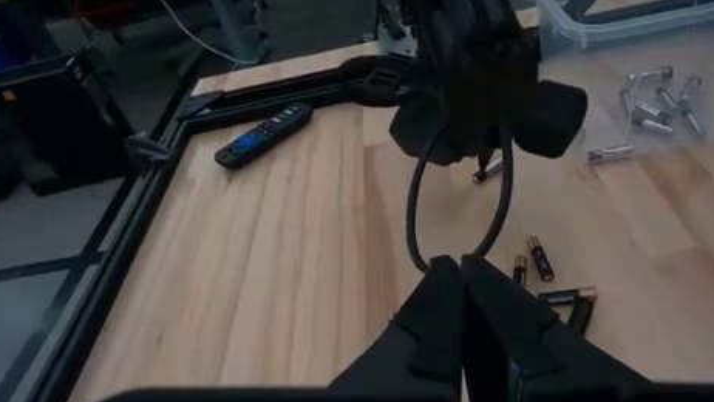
Give me the range from the camera to pixel [439, 351]. I need it in cm. Format: JSON -> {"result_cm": 6.6}
What's the length of the vector from pixel [292, 28] to pixel [261, 84] in cm? Format: JSON -> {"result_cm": 267.4}
quick check: pixel [297, 381] or pixel [416, 345] closer to cam? Format: JSON -> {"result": "pixel [416, 345]"}
